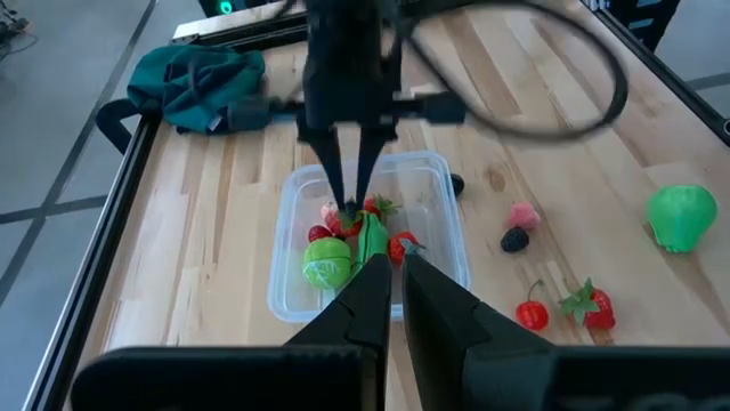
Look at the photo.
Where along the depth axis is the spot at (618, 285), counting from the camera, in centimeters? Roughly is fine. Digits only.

33

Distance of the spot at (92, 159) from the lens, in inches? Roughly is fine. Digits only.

77

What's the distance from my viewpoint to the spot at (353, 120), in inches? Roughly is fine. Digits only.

11

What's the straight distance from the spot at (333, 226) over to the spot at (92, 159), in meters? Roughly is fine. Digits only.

2.15

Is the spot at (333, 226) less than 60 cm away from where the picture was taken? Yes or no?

Yes

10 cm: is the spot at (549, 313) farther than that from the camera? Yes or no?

Yes

